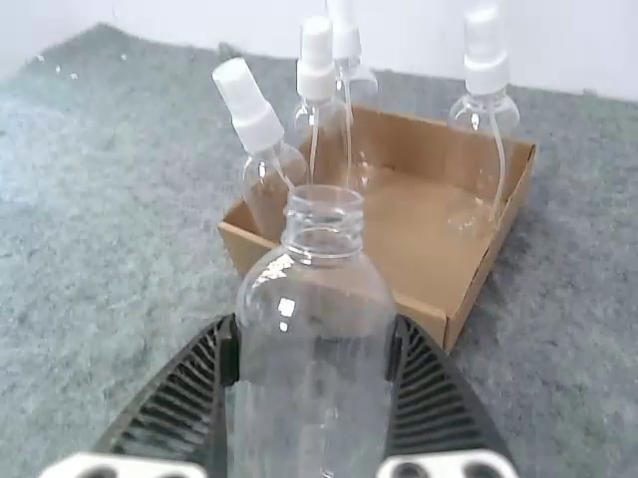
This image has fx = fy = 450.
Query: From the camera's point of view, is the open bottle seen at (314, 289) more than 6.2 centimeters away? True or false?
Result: True.
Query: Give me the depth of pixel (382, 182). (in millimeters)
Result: The depth is 372 millimeters.
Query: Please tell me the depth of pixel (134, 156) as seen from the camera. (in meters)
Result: Pixel (134, 156) sits about 0.444 meters away.
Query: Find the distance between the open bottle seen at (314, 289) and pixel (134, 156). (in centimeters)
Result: I get 39.0 centimeters.
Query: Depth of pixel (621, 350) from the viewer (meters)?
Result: About 0.257 meters from the camera.
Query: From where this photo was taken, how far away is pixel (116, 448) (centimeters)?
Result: Close to 7.6 centimeters.
